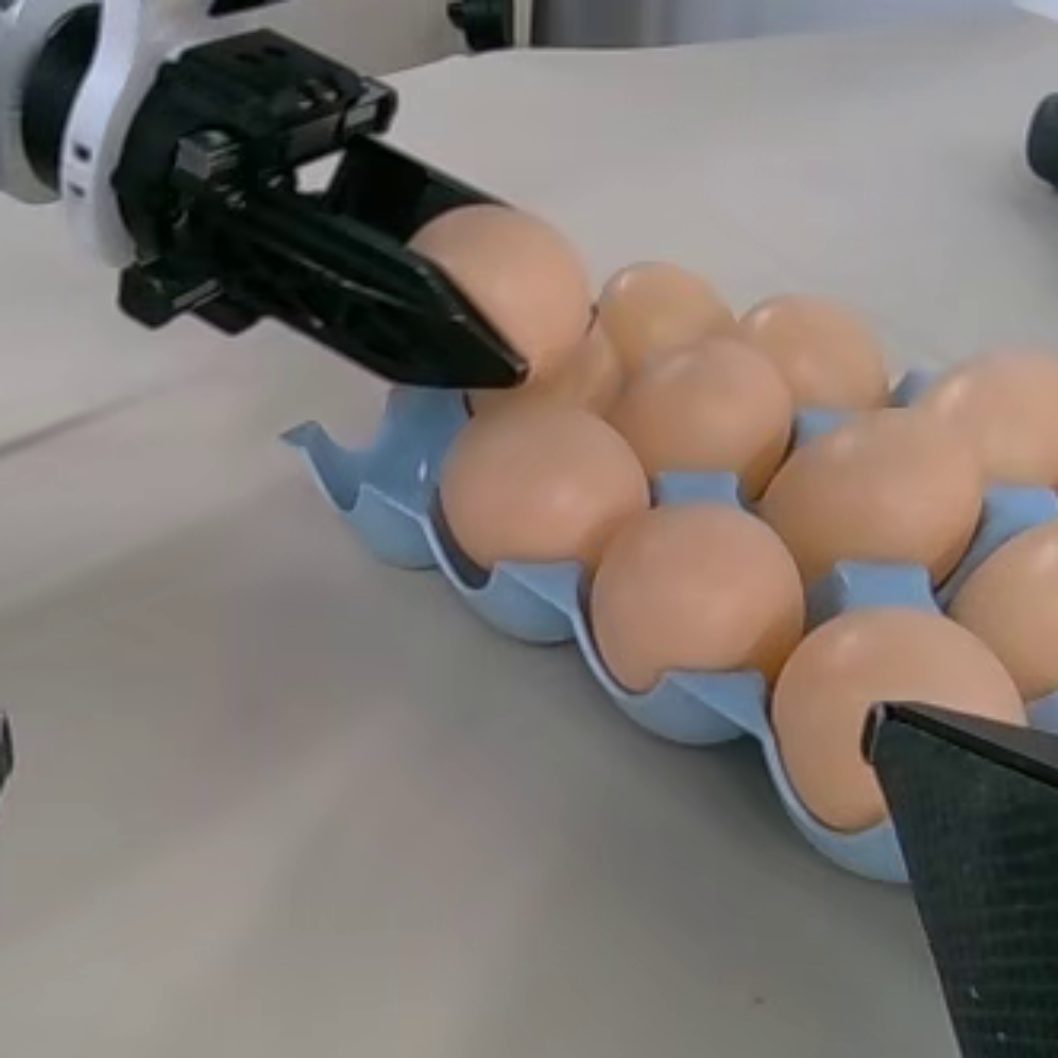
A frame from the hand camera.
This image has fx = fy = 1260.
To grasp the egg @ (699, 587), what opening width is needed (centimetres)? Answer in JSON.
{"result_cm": 4.0}
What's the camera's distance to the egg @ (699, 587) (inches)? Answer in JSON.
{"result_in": 9.6}
